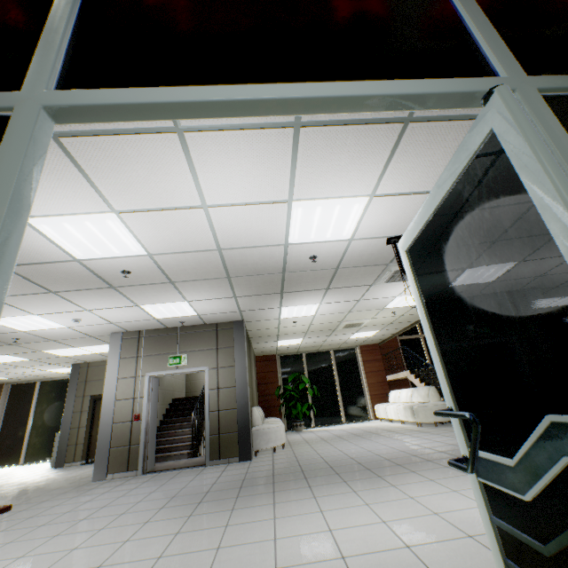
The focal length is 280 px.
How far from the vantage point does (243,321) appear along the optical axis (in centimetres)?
766

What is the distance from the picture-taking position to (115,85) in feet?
3.08

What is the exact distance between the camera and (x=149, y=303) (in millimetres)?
5832

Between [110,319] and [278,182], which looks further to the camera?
[110,319]

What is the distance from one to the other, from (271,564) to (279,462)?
3.98 meters

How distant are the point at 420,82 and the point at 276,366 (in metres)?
13.1

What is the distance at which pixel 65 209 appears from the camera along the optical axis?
3.10 metres

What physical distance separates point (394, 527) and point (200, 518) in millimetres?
2133

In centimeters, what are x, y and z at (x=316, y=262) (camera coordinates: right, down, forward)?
(56, -38, 495)

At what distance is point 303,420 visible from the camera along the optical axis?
1258 centimetres

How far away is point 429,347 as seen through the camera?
1607mm

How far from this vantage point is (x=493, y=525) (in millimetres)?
1247

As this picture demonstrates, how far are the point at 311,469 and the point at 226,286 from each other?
141 inches

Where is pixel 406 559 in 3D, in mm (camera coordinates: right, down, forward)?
(859, 1926, 1985)

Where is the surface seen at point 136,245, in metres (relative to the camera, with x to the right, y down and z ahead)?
(-2.01, -0.53, 3.87)

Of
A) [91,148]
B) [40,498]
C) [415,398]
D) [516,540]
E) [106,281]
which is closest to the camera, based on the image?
[516,540]

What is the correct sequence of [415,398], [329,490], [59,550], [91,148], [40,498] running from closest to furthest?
[91,148] → [59,550] → [329,490] → [40,498] → [415,398]

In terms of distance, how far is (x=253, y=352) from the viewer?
11859 millimetres

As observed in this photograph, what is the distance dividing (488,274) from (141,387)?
769 centimetres

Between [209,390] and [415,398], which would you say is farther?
[415,398]

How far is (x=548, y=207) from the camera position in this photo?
81 centimetres

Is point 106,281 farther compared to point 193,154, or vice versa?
point 106,281

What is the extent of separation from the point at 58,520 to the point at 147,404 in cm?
308
